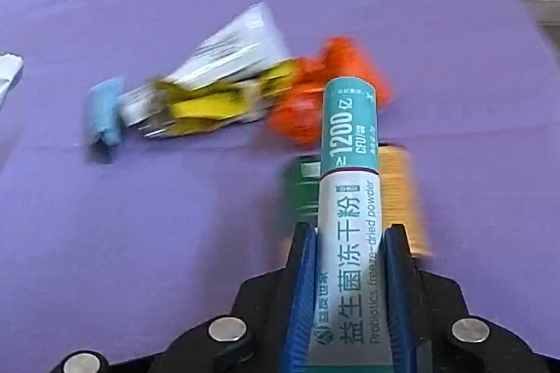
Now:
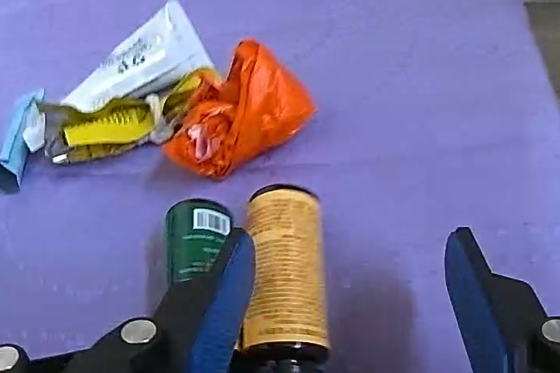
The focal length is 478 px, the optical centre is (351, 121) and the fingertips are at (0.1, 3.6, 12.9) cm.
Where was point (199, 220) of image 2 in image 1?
[311, 174]
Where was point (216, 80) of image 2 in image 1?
[310, 67]
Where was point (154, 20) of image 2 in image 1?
[242, 18]
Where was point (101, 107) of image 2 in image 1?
[201, 87]
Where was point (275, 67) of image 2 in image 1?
[365, 59]
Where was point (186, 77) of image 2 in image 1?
[274, 67]
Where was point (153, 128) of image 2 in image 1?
[248, 108]
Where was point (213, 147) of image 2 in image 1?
[314, 120]
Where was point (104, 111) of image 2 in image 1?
[203, 91]
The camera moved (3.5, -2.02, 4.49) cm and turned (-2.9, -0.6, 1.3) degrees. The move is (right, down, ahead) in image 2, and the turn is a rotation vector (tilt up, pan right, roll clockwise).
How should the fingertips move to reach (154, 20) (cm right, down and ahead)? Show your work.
In image 1: (242, 18)
Lens distortion: too large to triangulate
Estimated depth ≈ 21.8 cm
Right of the camera ≈ -9.7 cm
Down from the camera ≈ -5.0 cm
Offset = (right, down, depth) − fingertips = (-9.7, -5.0, 21.8) − (0.1, 3.6, 12.9) = (-9.8, -8.6, 8.9) cm
If I closed now, would that point be between the fingertips? no
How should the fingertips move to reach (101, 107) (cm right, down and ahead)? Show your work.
In image 1: (201, 87)
Lens distortion: too large to triangulate
Estimated depth ≈ 18.3 cm
Right of the camera ≈ -10.6 cm
Down from the camera ≈ -0.6 cm
Offset = (right, down, depth) − fingertips = (-10.6, -0.6, 18.3) − (0.1, 3.6, 12.9) = (-10.7, -4.2, 5.4) cm
If I closed now, would that point be between the fingertips? no
